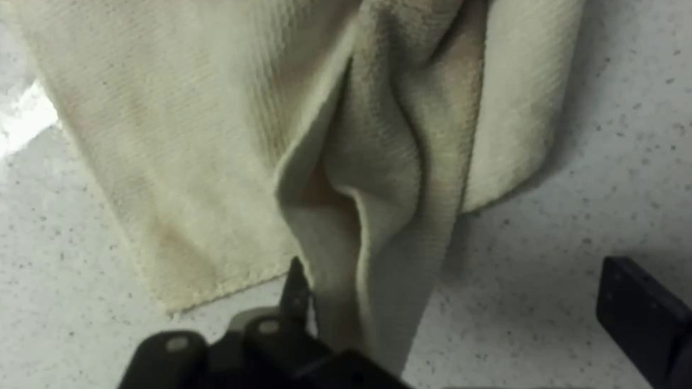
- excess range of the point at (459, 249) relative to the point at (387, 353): 0.029 m
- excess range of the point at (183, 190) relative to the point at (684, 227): 0.035 m
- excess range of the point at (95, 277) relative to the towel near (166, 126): 0.032 m
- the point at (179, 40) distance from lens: 0.175 m
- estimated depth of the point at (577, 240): 0.162 m
